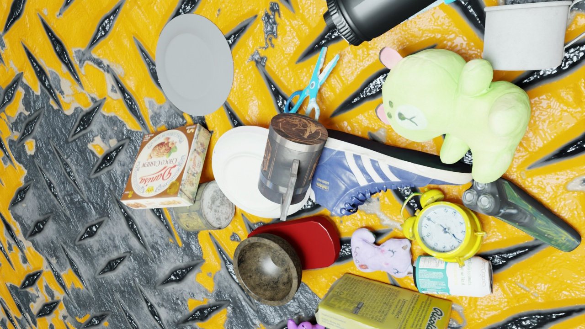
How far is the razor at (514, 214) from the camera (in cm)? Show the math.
Edges: (467, 189), (581, 241)
Real span across the view ≈ 15.9 cm
Apparent span = sqrt((581 - 467)^2 + (241 - 189)^2) = 125 px
Focal length ≈ 420 px
Depth = focal length * real span / apparent span = 420 * 15.9 / 125 = 53.4 cm
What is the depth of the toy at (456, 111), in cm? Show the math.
Edges: (379, 54), (523, 136)
Real span across the view ≈ 20.2 cm
Apparent span = sqrt((523 - 379)^2 + (136 - 54)^2) = 166 px
Depth = focal length * real span / apparent span = 420 * 20.2 / 166 = 51.1 cm
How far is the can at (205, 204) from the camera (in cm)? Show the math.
Edges: (184, 229), (225, 196)
Real span across the view ≈ 9.8 cm
Apparent span = sqrt((225 - 184)^2 + (229 - 196)^2) = 53 px
Depth = focal length * real span / apparent span = 420 * 9.8 / 53 = 77.7 cm
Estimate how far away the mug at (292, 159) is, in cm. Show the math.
Edges: (317, 121), (281, 219)
Real span across the view ≈ 14.6 cm
Apparent span = sqrt((317 - 281)^2 + (219 - 121)^2) = 104 px
Depth = focal length * real span / apparent span = 420 * 14.6 / 104 = 59.0 cm
